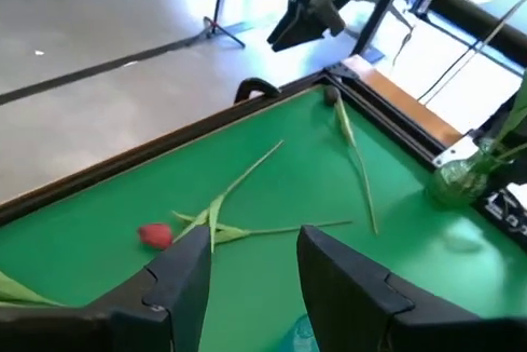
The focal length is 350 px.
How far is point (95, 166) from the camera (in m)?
0.523
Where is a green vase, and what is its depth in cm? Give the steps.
Location: (458, 184)
Endpoints: (454, 161), (478, 197)
Apparent span = sqrt((478 - 454)**2 + (197 - 161)**2) = 43 px
Physical span ~ 7.0 cm
Depth = focal length * physical span / apparent span = 350 * 7.0 / 43 = 57.0 cm
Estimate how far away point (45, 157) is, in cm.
154.1
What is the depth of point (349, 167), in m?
0.629
